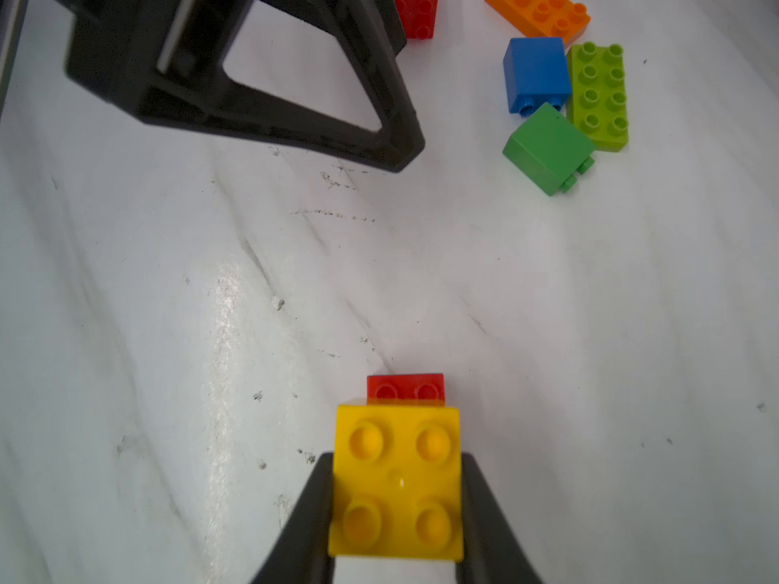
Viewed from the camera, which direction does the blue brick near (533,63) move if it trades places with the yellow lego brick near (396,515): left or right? Left
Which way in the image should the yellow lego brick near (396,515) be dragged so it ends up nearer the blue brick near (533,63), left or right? Right
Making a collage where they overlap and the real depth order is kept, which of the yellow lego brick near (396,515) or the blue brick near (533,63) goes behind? The blue brick
